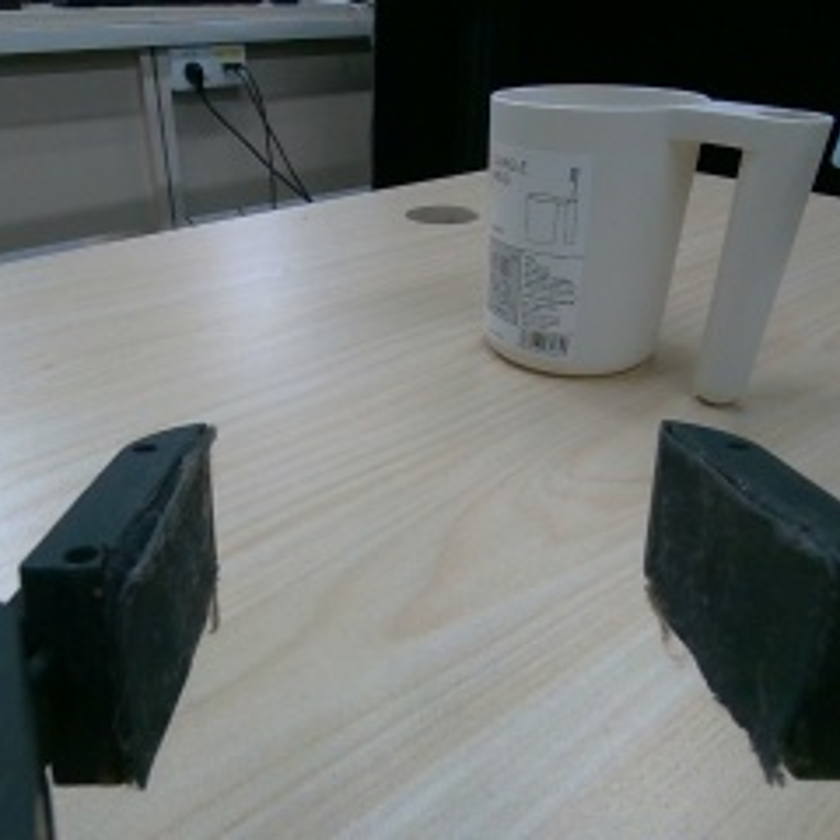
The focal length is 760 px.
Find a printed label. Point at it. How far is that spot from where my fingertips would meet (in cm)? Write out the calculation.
Where the fingertips would meet: at (439, 470), depth ≈ 11.4 cm
Printed label: at (540, 180), depth ≈ 25.8 cm
Forward = object depth - fingertip depth = 25.8 - 11.4 = 14.4 cm
Right of the fingertips ≈ 4.7 cm
Down from the fingertips ≈ -8.9 cm
Distance = √(forward² + right² + down²) = √(14.4² + 4.7² + (-8.9)²) = 17.6 cm
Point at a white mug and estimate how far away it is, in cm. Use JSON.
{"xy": [593, 145], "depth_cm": 24.6}
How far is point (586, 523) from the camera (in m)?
0.22
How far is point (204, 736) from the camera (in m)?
0.15
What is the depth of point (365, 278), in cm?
39.8
